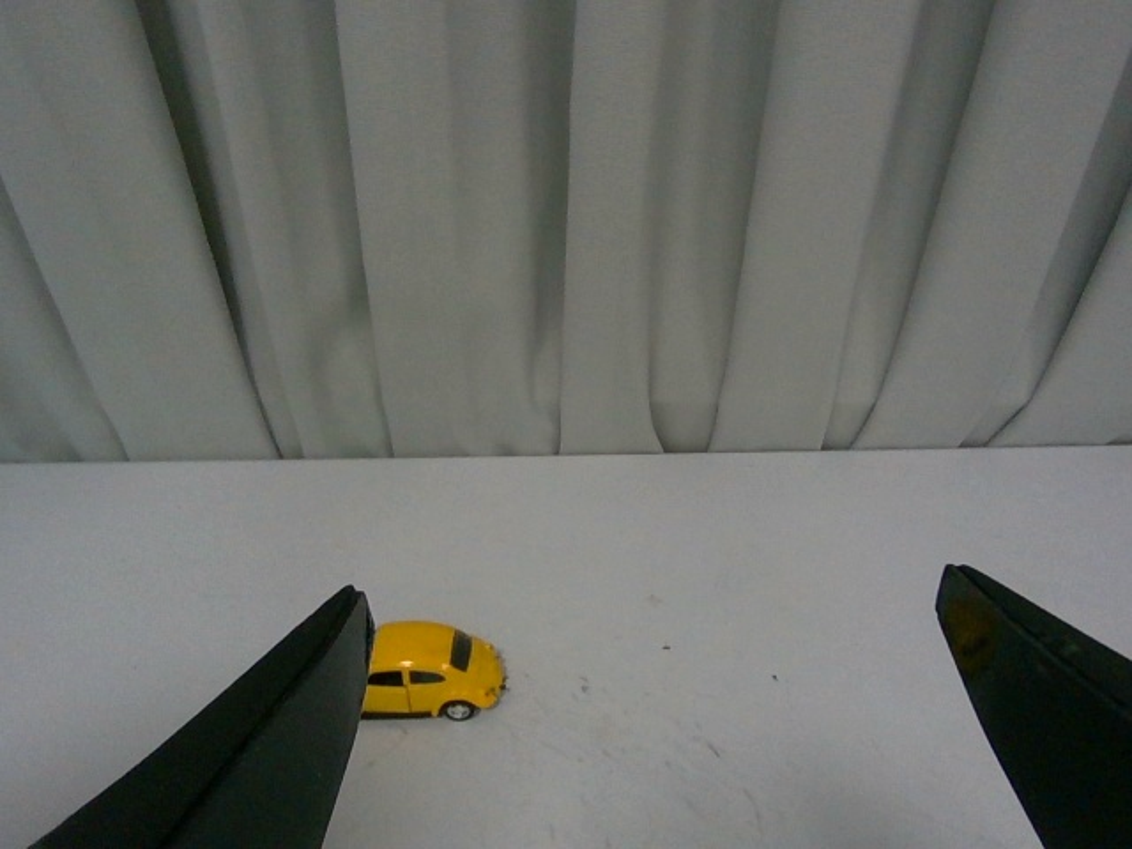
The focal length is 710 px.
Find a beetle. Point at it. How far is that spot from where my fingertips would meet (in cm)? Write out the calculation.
Where the fingertips would meet: pixel (622, 591), depth ≈ 10.0 cm
Beetle: pixel (425, 669), depth ≈ 33.2 cm
Forward = object depth − fingertip depth = 33.2 − 10.0 = 23.2 cm
Right of the fingertips ≈ -7.5 cm
Down from the fingertips ≈ 8.9 cm
Total distance = √(forward² + right² + down²) = √(23.2² + (-7.5)² + 8.9²) = 26.0 cm
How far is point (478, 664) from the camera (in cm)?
34.8
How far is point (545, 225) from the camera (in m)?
0.453
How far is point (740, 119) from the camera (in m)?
0.425
